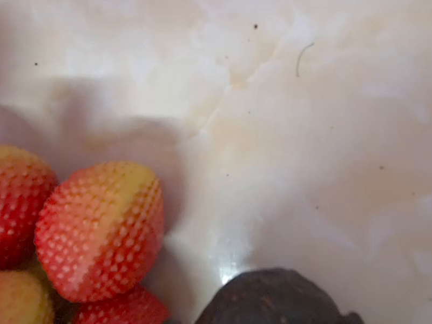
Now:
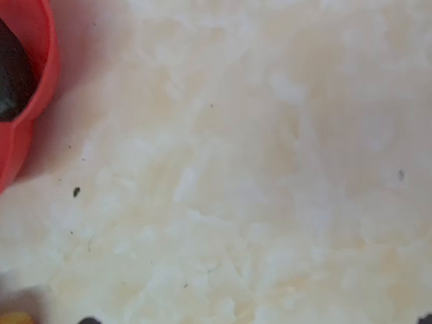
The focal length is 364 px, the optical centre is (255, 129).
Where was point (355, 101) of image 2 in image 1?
out of view
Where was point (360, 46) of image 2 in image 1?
out of view
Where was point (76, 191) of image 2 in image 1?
out of view
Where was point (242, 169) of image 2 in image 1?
out of view
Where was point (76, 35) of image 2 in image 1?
out of view
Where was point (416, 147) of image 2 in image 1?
out of view
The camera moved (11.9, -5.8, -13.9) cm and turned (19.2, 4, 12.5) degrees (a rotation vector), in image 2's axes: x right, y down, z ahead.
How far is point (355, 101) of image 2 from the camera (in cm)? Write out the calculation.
Same point in image 1: out of view, so can't triangulate
Estimated depth ≈ 21.1 cm
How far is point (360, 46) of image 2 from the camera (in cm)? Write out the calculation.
Same point in image 1: out of view, so can't triangulate
Estimated depth ≈ 21.6 cm
